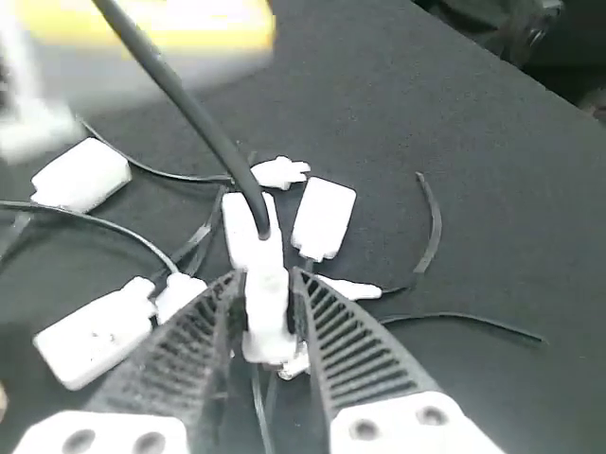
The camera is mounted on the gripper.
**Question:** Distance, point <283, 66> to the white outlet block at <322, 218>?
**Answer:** Close to 17.0 centimetres.

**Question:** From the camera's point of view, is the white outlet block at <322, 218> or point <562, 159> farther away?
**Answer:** Point <562, 159> is the more distant one.

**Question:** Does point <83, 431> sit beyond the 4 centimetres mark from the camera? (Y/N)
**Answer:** Y

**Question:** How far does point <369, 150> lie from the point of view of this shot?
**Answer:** 34.4 centimetres or so.

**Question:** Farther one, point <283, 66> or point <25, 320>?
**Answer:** I'd go with point <283, 66>.

